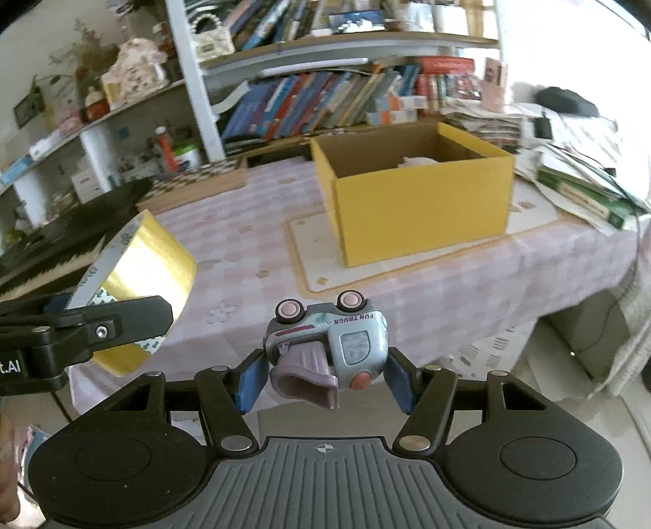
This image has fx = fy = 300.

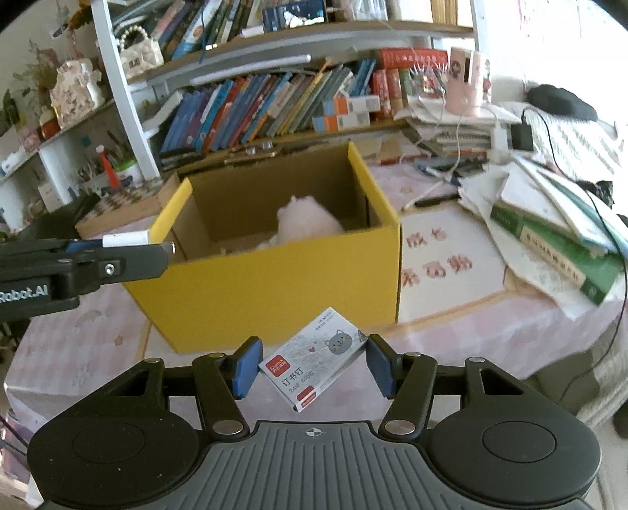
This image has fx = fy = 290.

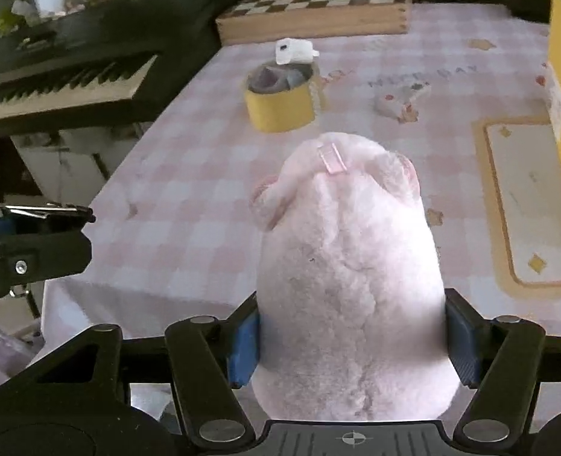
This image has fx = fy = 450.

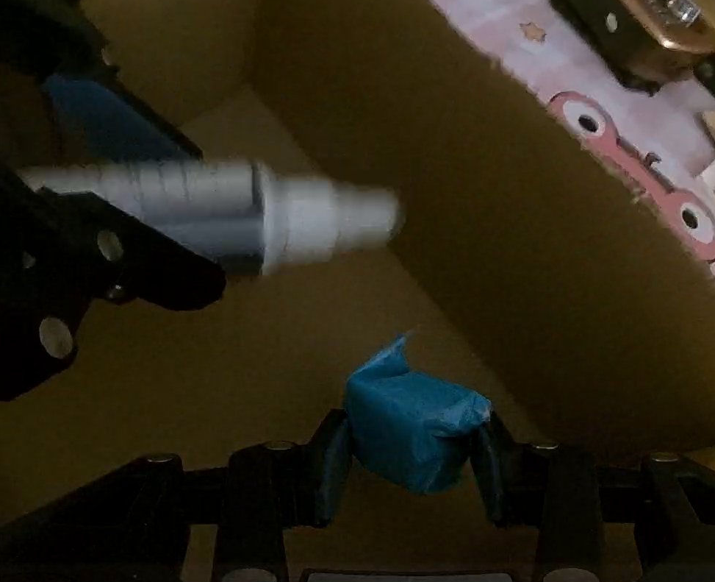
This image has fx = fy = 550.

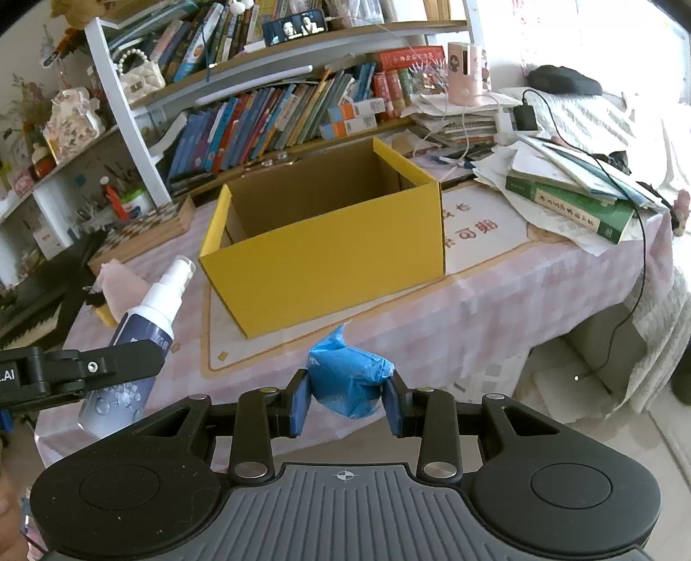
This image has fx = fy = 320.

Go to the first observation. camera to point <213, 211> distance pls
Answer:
Approximately 0.596 m.
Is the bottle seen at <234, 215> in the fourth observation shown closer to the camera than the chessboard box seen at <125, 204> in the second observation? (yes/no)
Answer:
Yes.
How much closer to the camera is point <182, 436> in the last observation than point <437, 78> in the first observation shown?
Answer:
0.711 m.
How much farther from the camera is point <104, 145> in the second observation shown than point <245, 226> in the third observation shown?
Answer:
0.443 m.
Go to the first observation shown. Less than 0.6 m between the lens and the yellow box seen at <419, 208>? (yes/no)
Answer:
Yes.
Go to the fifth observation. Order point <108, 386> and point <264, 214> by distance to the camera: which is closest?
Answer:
Point <108, 386>.
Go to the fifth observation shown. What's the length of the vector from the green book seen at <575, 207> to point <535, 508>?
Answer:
Approximately 0.467 m.
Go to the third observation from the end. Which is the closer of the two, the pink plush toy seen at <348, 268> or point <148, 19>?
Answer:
The pink plush toy seen at <348, 268>.
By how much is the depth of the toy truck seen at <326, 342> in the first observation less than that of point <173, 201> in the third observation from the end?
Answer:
0.280 m.
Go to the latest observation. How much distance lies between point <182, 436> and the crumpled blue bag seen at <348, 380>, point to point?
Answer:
Approximately 0.072 m.
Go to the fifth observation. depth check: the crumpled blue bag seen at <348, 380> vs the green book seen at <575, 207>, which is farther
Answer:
The green book.
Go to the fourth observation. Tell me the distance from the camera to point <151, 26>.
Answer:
Approximately 0.174 m.
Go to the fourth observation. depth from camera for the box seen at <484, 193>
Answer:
Approximately 0.163 m.
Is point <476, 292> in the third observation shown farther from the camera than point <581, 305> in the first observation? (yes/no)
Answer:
No.
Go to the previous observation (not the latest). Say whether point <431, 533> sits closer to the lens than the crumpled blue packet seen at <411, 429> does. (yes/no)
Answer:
No.
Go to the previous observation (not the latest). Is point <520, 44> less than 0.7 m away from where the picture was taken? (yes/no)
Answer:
Yes.
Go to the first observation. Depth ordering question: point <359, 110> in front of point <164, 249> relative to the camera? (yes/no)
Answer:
No.
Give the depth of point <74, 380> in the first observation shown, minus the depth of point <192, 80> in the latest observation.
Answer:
-0.254 m.
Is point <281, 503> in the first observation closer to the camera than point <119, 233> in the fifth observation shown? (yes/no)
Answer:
Yes.
